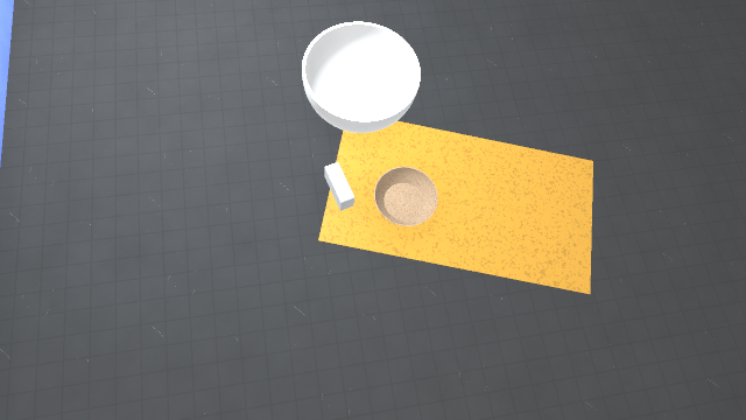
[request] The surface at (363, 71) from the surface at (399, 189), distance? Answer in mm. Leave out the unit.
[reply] 194
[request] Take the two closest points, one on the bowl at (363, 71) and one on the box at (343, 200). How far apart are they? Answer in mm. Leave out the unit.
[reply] 44
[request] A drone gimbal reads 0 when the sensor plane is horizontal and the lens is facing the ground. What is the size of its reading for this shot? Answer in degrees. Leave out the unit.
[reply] 22
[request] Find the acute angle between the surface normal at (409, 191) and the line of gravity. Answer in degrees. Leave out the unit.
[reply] 1
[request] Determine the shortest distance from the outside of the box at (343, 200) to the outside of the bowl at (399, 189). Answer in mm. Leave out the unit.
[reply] 26
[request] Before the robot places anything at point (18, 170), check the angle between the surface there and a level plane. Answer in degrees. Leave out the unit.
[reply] 0
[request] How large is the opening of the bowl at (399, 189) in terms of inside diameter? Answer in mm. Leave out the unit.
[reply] 85
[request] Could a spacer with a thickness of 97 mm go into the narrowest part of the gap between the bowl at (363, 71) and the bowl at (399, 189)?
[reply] no
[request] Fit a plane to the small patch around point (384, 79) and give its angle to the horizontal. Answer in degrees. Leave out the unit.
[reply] 43
